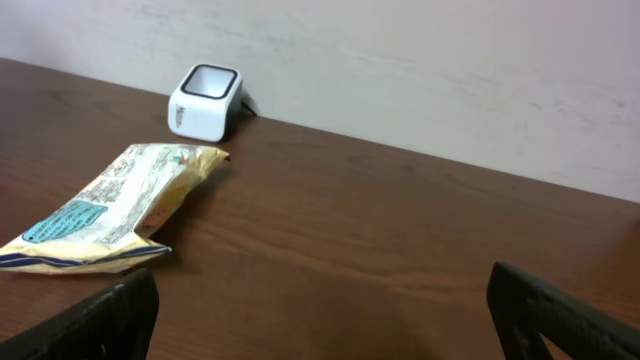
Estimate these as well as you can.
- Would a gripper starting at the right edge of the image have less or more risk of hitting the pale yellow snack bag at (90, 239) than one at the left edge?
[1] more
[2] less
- 2
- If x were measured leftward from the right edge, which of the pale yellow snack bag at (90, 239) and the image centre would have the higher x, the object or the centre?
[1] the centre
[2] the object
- 2
